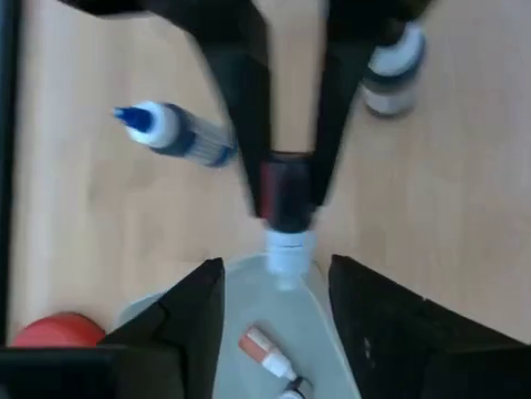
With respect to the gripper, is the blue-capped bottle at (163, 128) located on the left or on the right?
left

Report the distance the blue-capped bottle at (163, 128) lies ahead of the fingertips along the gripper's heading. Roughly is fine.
12 centimetres

